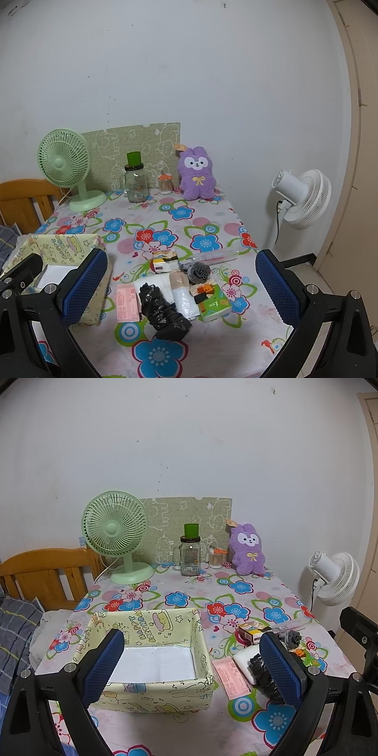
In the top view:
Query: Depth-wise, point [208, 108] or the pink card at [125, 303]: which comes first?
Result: pink card at [125, 303]
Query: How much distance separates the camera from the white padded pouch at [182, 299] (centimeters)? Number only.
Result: 25.7
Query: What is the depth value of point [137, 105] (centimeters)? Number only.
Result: 66.4
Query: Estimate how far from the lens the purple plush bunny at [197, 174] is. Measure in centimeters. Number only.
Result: 66.7
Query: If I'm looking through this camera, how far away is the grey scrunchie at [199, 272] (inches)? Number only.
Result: 11.3
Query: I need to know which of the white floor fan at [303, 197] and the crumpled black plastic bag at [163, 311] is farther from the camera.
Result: white floor fan
